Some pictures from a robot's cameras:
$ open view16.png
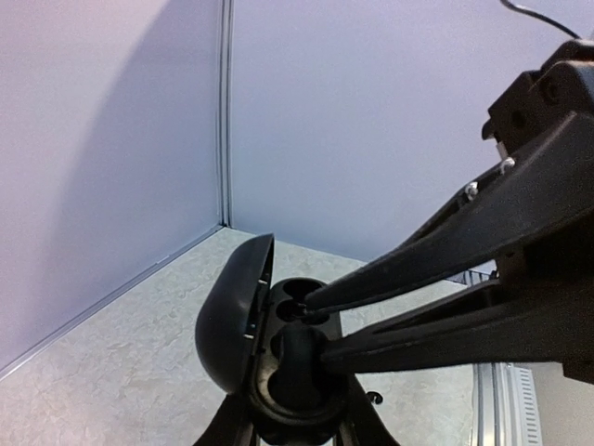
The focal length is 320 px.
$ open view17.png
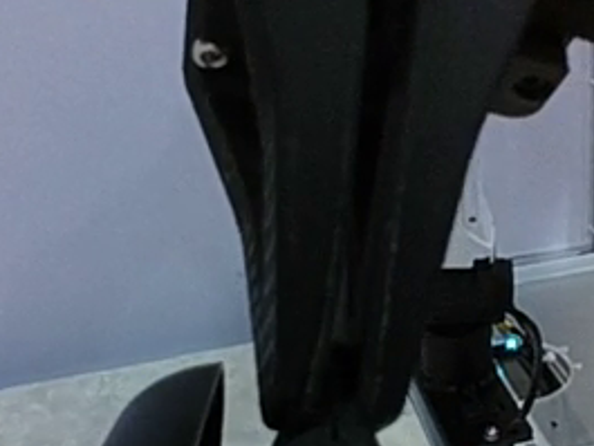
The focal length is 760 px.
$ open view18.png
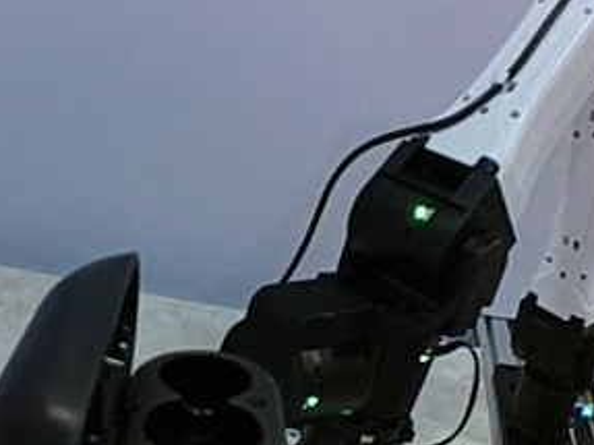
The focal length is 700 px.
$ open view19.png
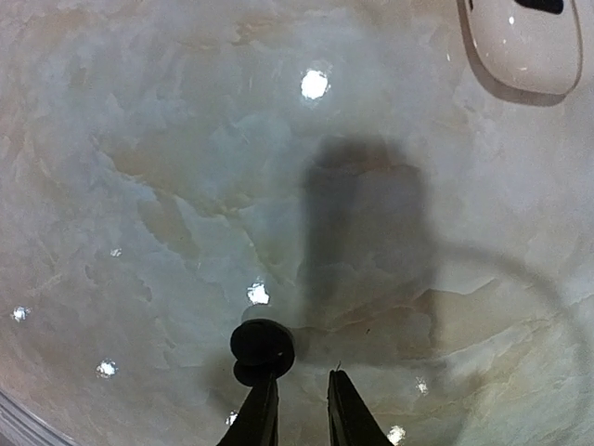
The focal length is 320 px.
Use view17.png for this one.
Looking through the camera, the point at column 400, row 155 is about 85 millimeters away.
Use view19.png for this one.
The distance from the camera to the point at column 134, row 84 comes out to 95 millimeters.
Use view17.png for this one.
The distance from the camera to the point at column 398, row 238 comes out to 85 millimeters.
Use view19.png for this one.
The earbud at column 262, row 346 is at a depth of 106 millimeters.
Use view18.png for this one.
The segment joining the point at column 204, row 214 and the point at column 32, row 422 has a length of 792 millimeters.
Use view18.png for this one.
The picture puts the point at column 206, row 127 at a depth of 809 millimeters.
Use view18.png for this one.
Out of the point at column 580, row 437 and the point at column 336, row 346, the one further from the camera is the point at column 580, row 437.
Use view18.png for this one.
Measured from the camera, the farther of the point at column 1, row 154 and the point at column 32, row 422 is the point at column 1, row 154.
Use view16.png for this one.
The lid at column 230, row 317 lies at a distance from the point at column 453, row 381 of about 525 millimeters.
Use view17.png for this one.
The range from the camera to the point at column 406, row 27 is 87 millimeters.
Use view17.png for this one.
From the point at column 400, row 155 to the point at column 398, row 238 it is 9 millimeters.
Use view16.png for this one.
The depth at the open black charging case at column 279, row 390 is 64 millimeters.
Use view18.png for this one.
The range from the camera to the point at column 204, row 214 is 849 millimeters.
